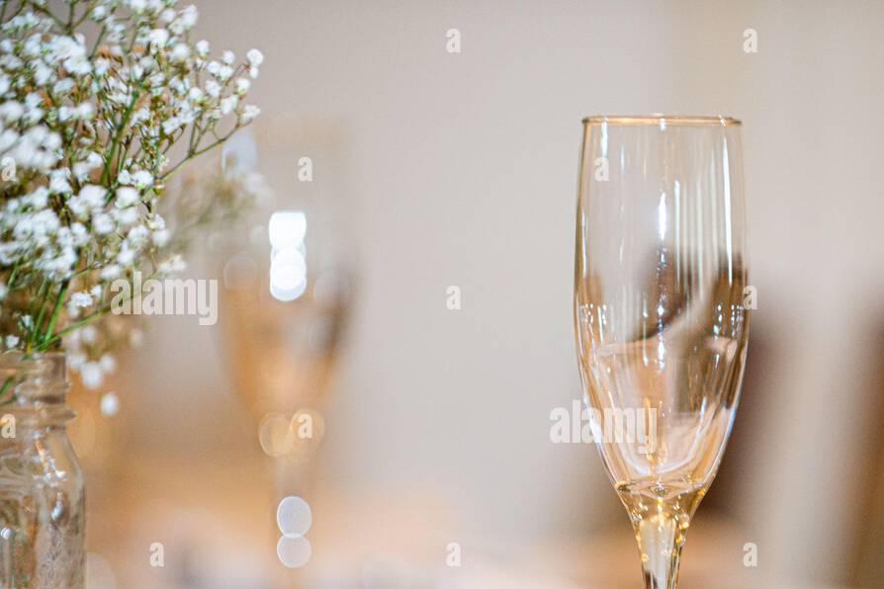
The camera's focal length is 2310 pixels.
In this image, the depth of the glass rim at (663, 120) is roughly 26 inches.
Seen from the camera, the champagne flute at (663, 383) lies at a depth of 26 inches.
The point at (673, 210) lies at roughly 26 inches from the camera.
The Euclidean distance from the champagne flute at (663, 383) to the glass rim at (663, 120) measures 3 inches.
Along the camera's viewing axis, the point at (640, 137) is 26 inches out.
